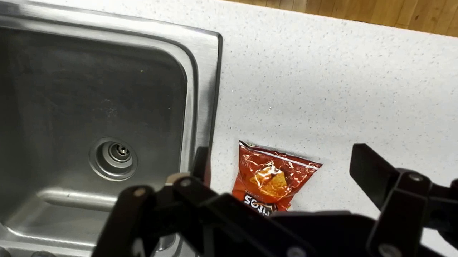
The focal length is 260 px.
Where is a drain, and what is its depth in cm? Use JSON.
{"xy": [112, 154], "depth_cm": 64.0}
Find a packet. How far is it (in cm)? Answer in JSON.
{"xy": [276, 172], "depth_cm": 40.7}
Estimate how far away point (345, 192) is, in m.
0.472
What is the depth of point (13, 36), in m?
0.478
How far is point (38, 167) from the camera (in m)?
0.602
